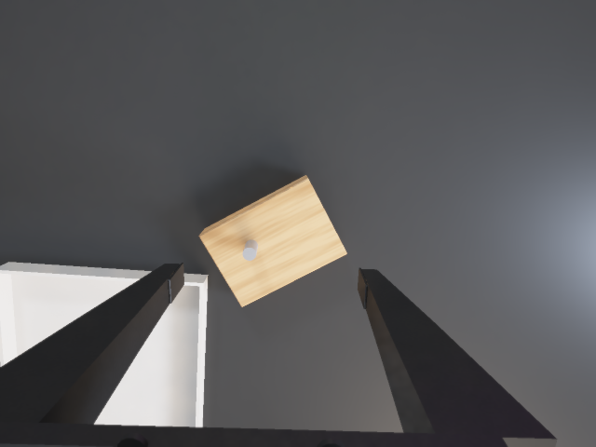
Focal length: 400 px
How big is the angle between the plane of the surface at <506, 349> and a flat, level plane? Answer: 0°.
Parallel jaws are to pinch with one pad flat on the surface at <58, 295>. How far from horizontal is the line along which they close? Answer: 90°.
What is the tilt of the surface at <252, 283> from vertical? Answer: 90°.
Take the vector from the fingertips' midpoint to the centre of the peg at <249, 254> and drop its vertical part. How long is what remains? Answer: 0.01 metres.
